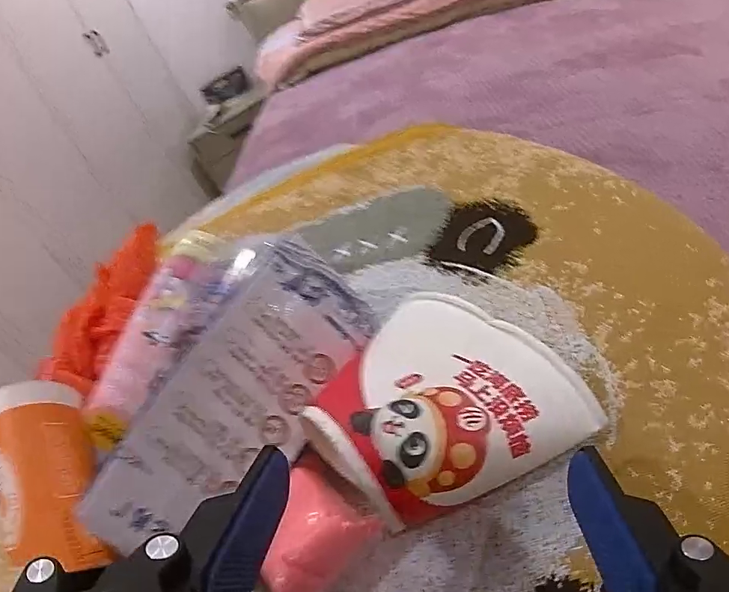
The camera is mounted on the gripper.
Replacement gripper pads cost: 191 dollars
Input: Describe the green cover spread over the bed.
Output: The cover on the bed is actually purple, not green.
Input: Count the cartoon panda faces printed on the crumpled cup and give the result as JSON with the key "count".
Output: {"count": 1}
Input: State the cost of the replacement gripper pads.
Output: The replacement gripper pads cost 191 dollars.
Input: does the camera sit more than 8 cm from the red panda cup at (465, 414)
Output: Yes
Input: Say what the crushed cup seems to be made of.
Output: It seems to be made of paper.
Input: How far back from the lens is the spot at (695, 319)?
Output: ~13.9 cm
